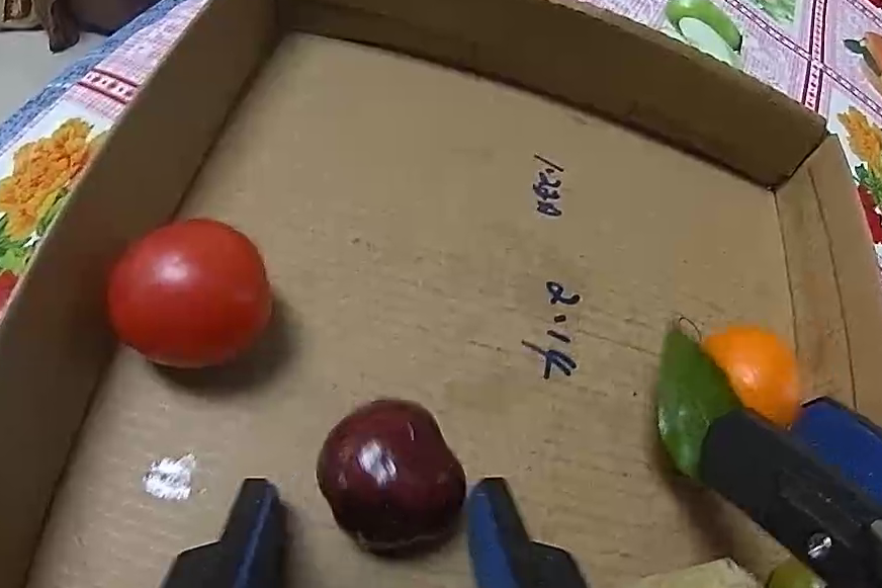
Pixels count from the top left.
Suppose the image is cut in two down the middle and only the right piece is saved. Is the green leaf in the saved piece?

Yes.

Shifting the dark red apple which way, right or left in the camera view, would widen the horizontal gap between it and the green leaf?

Left.

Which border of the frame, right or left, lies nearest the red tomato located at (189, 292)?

Left.

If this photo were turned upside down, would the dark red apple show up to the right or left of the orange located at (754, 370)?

Right.

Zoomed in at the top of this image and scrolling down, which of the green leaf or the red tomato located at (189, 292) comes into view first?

The red tomato.

